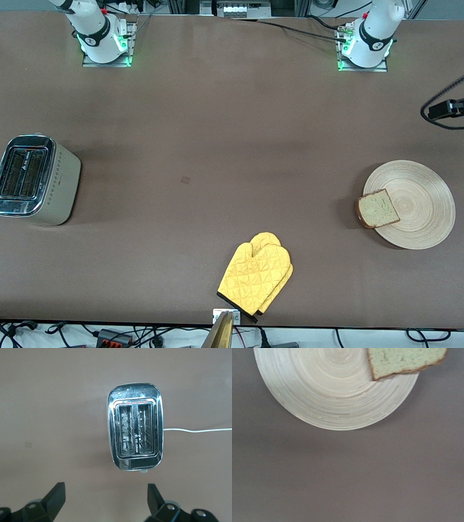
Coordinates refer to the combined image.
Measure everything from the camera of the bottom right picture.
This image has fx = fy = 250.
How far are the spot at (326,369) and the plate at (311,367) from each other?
2.9 cm
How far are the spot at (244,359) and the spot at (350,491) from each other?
35.2 cm
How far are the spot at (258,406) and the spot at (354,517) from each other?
32.9 cm
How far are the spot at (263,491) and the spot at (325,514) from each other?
15.7 cm
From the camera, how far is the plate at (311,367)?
49.9 cm
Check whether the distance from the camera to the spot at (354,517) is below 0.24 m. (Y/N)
N
